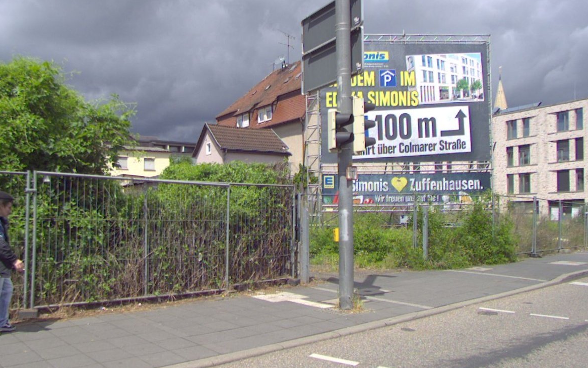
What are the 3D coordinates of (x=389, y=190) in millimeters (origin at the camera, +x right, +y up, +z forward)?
(3200, -245, 17997)

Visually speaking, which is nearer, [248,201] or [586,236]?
[248,201]

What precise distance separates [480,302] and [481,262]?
648cm

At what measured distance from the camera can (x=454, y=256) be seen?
14.3m

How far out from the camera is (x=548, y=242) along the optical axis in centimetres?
2017

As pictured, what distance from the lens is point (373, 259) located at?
14574 mm

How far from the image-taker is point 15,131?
677cm

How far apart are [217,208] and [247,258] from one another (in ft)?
3.70

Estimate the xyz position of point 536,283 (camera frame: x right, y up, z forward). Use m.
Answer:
(5.04, -2.03, 11.39)

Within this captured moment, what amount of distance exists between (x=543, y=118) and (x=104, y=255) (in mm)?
67039

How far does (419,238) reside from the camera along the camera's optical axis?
1444 centimetres

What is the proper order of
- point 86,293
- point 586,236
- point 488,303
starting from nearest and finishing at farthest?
point 86,293
point 488,303
point 586,236

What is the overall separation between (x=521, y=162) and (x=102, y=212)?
221 ft

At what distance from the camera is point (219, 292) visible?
28.3ft

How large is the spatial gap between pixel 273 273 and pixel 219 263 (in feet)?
4.81

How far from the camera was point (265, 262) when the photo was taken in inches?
389

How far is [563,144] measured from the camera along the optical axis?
6397cm

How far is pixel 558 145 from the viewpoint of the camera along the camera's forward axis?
64236 mm

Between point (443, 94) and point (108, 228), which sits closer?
point (108, 228)

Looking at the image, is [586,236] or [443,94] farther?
[586,236]

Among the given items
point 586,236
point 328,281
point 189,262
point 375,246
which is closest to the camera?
point 189,262

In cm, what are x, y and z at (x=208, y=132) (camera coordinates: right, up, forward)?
(-522, 298, 2997)

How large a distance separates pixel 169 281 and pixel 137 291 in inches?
23.6
